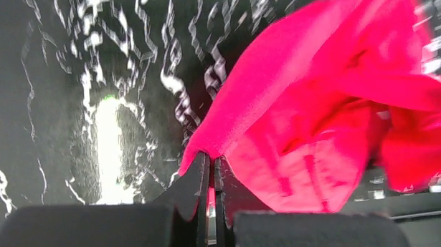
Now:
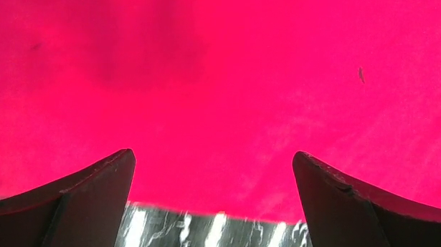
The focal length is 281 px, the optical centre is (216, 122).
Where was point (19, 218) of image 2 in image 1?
on the gripper
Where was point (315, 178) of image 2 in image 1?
on the gripper
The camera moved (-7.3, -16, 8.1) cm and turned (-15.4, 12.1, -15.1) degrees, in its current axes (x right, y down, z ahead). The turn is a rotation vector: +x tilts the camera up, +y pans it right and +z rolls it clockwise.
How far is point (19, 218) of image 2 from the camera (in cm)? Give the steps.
In image 1: it moves with the camera, so can't triangulate
Depth by eye ≈ 6.5 cm
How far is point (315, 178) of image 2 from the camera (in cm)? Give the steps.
In image 1: it moves with the camera, so can't triangulate
Depth by eye ≈ 11.9 cm
